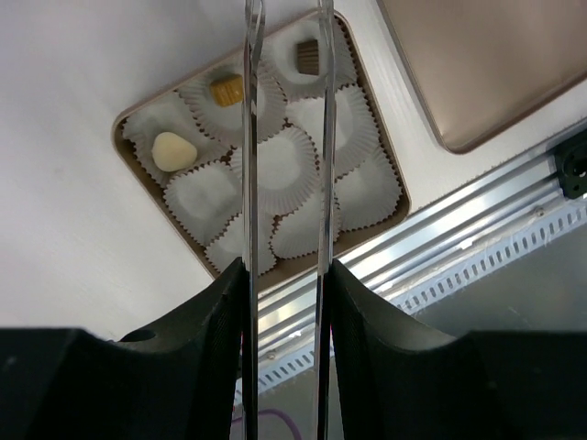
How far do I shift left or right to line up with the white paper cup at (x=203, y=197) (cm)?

7.8 cm left.

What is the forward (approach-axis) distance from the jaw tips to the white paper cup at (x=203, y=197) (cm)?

About 14.5 cm.

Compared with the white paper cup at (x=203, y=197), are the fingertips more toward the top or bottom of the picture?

Bottom.

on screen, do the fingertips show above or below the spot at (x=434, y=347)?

Above.

